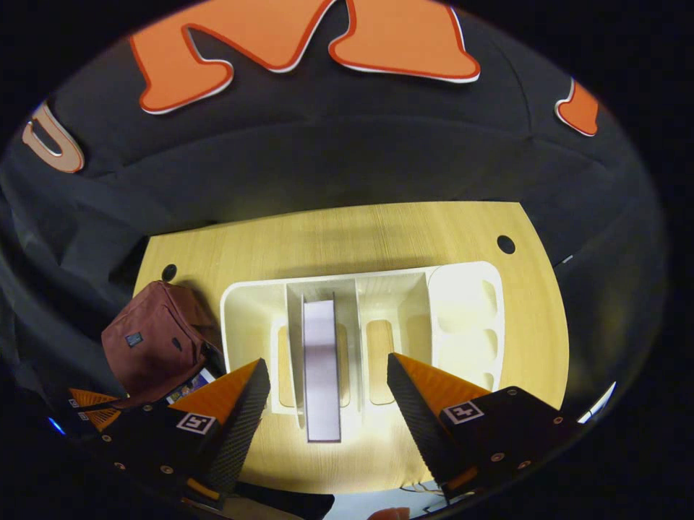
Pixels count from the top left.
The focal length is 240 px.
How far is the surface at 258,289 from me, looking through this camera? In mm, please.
About 273 mm.

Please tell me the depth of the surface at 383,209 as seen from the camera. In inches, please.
Close to 20.7 in.

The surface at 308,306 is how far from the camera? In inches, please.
8.2 in, roughly.

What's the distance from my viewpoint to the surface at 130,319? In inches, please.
Looks like 11.8 in.

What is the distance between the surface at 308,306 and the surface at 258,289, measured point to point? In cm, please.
It's about 9.8 cm.

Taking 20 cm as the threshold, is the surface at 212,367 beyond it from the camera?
yep

